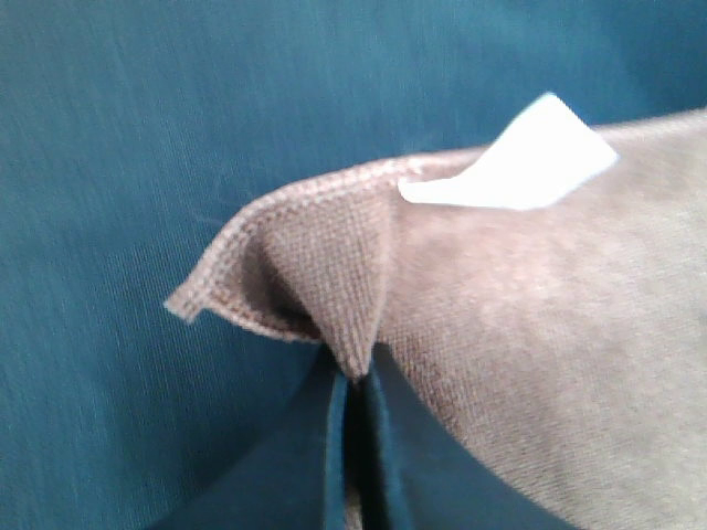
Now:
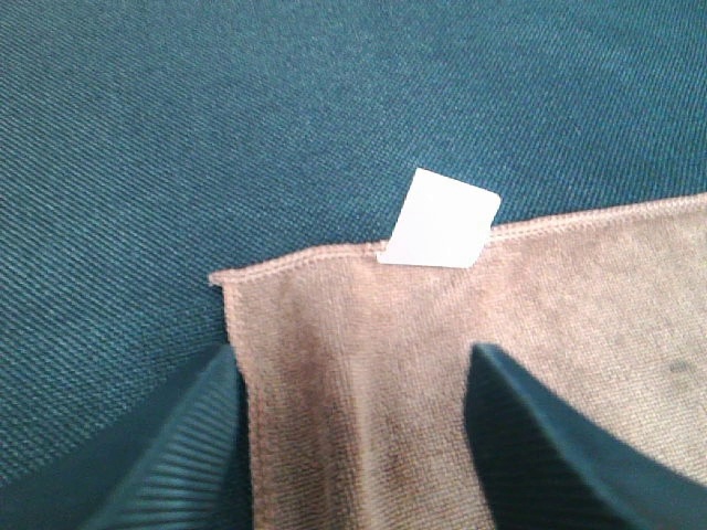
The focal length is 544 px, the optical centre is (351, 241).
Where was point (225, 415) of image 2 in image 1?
on the gripper
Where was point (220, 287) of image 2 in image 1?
moved
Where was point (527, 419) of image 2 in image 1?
on the gripper
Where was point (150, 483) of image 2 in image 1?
on the gripper
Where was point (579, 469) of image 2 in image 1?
on the gripper
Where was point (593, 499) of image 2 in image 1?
on the gripper
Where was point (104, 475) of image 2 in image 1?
on the gripper
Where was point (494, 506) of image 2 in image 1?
on the gripper
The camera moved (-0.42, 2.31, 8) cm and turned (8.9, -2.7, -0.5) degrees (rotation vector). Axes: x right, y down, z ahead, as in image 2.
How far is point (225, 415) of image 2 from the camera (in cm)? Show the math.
In image 1: it moves with the camera, so can't triangulate
Depth ≈ 11.1 cm
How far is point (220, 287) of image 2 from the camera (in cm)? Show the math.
In image 1: it moved, so can't triangulate
Depth ≈ 16.7 cm
